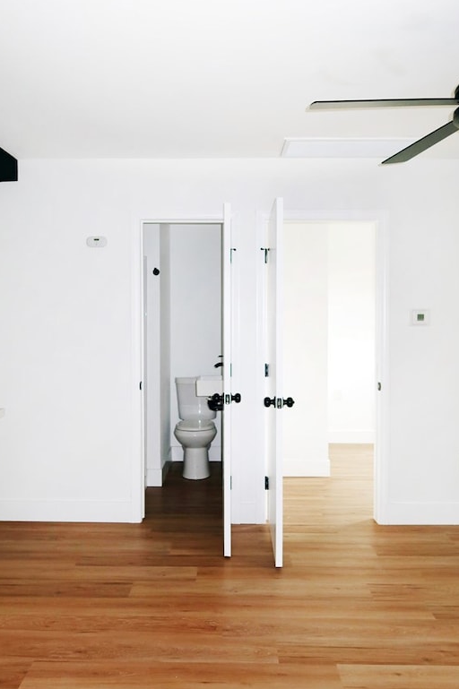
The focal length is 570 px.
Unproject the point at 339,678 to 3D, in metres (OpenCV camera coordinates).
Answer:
(0.44, 1.33, 2.32)

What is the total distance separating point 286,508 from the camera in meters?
4.30

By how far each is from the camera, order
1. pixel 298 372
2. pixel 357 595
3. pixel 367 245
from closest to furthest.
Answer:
pixel 357 595 → pixel 298 372 → pixel 367 245

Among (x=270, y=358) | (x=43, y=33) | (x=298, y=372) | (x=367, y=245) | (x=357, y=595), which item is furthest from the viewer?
(x=367, y=245)

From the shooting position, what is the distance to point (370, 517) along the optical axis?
4152 millimetres

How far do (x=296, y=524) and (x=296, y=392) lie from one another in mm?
1423

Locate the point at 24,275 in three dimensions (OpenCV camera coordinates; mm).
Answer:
(-1441, -487, 3937)

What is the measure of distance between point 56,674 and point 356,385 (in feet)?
15.3

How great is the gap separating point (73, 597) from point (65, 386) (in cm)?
148

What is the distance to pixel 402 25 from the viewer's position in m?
2.10

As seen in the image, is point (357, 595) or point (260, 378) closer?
point (357, 595)

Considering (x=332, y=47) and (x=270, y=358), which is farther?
(x=270, y=358)

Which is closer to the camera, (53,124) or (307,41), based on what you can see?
(307,41)

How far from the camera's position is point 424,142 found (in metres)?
2.19

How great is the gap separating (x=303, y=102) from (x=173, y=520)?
2.89 metres

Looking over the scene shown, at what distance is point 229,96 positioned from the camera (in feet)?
9.18

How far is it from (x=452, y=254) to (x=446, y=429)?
123 centimetres

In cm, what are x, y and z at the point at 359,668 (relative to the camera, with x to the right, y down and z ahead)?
(53, 133, 238)

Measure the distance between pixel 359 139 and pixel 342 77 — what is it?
103 centimetres

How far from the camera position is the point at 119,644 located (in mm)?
2542

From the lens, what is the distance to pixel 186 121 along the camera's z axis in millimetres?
3163

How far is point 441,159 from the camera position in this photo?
3.92 meters

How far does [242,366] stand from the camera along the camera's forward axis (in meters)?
3.98
